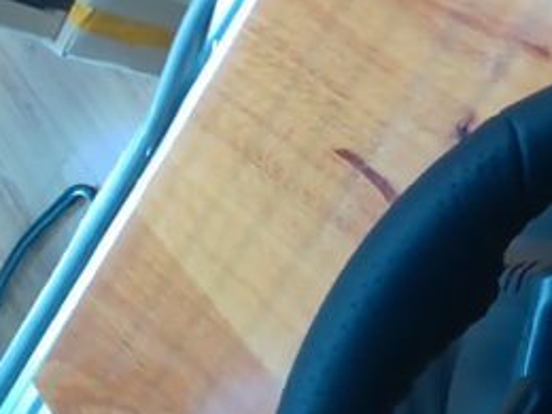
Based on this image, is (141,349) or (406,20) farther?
(141,349)

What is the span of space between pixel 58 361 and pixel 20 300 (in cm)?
154.0

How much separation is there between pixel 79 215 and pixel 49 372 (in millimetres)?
1427

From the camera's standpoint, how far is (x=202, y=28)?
682 mm

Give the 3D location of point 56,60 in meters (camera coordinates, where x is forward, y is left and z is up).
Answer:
(2.239, 0.478, 0.326)

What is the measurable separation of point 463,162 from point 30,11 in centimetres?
166.3

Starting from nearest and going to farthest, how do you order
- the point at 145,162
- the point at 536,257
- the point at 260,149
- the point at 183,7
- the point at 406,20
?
the point at 536,257 < the point at 406,20 < the point at 260,149 < the point at 145,162 < the point at 183,7

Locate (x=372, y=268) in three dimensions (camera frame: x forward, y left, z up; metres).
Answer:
(0.249, -0.025, -0.016)

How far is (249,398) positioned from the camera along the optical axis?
61.7cm

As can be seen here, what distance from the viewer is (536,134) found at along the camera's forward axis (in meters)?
0.24

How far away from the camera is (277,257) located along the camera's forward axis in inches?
24.12

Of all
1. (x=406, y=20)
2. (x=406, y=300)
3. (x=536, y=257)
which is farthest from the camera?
(x=406, y=20)

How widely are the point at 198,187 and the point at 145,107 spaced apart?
4.556 feet

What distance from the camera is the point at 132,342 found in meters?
0.69

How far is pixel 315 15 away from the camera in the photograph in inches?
24.06

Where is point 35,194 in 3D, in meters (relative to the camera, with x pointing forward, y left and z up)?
(2.254, 0.524, 0.030)

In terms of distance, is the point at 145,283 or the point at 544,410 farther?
the point at 145,283

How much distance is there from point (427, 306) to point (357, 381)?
0.03 metres

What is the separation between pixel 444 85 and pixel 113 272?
0.29 meters

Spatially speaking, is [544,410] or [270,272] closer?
[544,410]

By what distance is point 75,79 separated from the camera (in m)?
2.19

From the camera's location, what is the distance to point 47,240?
2.21 m

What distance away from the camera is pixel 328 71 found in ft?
1.97
